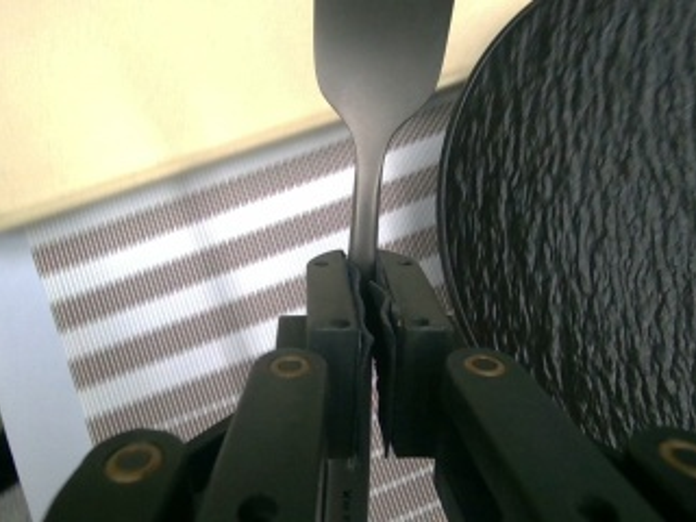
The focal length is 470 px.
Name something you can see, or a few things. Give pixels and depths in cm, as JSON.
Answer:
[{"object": "dark textured plate", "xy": [642, 251], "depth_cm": 19.2}]

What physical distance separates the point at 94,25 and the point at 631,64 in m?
0.21

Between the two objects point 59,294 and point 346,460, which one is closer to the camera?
point 346,460

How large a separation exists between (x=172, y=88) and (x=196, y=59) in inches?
0.60

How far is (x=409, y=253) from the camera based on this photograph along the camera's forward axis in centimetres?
19.0

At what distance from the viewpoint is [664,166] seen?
0.20 m

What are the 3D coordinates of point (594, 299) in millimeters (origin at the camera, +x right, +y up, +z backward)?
(94, -15, -186)

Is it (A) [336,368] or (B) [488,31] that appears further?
(B) [488,31]

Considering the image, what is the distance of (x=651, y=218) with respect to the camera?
0.635 ft

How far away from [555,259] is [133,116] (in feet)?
0.56

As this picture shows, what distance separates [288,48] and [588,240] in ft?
0.46

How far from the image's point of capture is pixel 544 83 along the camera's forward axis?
186 mm

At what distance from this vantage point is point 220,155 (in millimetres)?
181

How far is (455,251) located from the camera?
169 mm

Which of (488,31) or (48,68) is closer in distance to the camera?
(48,68)

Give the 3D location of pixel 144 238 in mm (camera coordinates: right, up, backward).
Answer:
(-78, 9, -177)

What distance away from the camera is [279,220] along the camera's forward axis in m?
0.18

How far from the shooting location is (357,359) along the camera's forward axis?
0.08 metres
